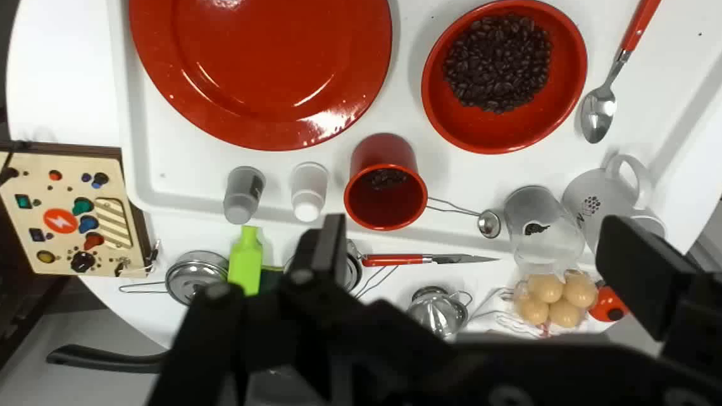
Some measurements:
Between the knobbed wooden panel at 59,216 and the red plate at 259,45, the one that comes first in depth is the red plate.
